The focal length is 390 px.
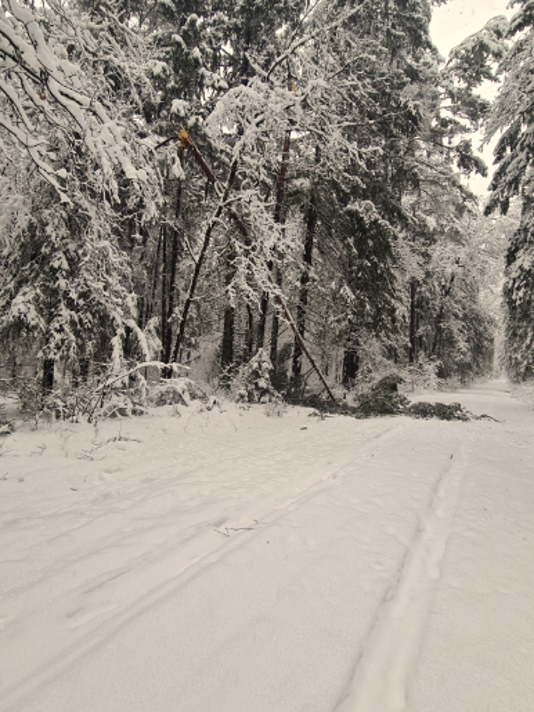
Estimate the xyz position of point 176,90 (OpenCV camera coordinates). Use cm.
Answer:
(-272, -796, 1114)

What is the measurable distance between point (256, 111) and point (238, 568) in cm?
918

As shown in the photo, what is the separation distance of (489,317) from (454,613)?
35083 mm

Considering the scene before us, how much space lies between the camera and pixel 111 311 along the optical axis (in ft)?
23.6

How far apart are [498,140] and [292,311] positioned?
8.66m

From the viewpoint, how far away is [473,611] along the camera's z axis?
2234 mm

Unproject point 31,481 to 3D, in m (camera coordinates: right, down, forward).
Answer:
(-2.34, 1.24, 3.84)

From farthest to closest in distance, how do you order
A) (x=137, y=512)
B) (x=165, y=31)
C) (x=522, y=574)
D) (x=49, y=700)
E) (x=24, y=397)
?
1. (x=165, y=31)
2. (x=24, y=397)
3. (x=137, y=512)
4. (x=522, y=574)
5. (x=49, y=700)

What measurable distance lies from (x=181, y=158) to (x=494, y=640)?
12994mm

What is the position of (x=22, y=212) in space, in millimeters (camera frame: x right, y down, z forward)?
(-4256, -2517, 6520)

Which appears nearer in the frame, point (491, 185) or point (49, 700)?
point (49, 700)

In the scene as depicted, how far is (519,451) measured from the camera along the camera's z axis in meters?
6.86

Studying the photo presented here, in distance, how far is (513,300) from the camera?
41.7 feet

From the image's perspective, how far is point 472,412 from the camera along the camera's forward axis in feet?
40.8

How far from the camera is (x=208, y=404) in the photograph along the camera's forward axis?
822 centimetres

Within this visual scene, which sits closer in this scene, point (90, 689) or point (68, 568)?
point (90, 689)

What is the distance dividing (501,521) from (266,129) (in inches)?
329

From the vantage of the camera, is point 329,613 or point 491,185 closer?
point 329,613

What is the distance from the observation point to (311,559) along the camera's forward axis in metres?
2.69

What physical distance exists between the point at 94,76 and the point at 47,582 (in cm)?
630

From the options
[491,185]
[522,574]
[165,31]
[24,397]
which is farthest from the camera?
[491,185]

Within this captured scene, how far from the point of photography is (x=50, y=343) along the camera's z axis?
6.72 meters

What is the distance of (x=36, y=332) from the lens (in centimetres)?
665
